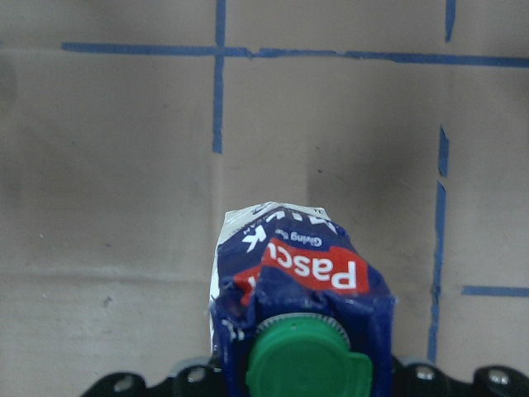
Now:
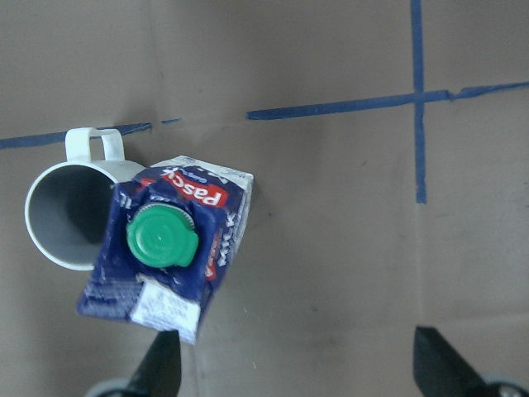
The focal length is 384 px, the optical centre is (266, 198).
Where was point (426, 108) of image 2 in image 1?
[226, 62]
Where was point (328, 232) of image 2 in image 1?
[126, 168]
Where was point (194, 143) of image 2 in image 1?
[10, 67]
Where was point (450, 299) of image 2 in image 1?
hidden
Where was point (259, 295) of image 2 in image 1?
[55, 222]
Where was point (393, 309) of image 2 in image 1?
[183, 254]
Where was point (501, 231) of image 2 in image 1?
[291, 190]
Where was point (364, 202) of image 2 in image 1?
[161, 143]
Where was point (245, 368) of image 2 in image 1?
[35, 294]
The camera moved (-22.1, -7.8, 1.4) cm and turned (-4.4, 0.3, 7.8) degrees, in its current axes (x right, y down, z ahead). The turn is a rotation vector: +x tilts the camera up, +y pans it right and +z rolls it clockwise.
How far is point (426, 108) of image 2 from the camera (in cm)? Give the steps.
Same point in image 1: (226, 62)
Lens distortion: small
Without the rotation = (226, 62) rotated by (4.4, -0.3, -7.8) degrees = (202, 35)
Disparity in x = 202 - 426 = -224 px
Pixels from centre = 202 - 266 = -64 px
Depth = (focal length * move right - pixels from centre * move ahead) / disparity = (384 * (-22.1) - (-64) * 1.4) / (-224) = (-8486.4 - (-89.6)) / (-224) = -8396.8 / (-224) = 37.5 cm
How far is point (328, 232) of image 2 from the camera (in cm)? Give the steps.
Same point in image 1: (126, 168)
Lens distortion: small
Without the rotation = (126, 168) rotated by (4.4, -0.3, -7.8) degrees = (118, 158)
Disparity in x = 118 - 328 = -210 px
Pixels from centre = 118 - 266 = -148 px
Depth = (focal length * move right - pixels from centre * move ahead) / disparity = (384 * (-22.1) - (-148) * 1.4) / (-210) = (-8486.4 - (-207.2)) / (-210) = -8279.2 / (-210) = 39.4 cm
